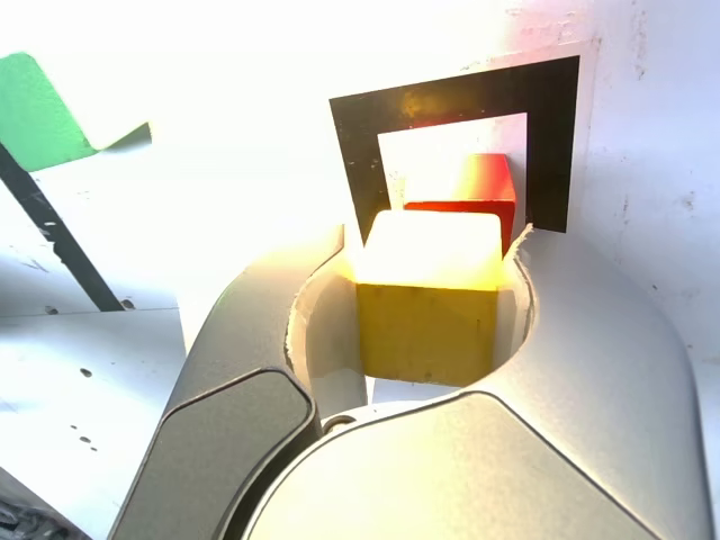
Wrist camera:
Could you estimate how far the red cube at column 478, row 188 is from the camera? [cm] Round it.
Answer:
About 16 cm.
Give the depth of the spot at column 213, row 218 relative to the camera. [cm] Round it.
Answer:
That's 23 cm.
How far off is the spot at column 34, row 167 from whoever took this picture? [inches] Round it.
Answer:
I'd estimate 7 in.
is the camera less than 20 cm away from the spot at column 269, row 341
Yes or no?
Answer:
yes
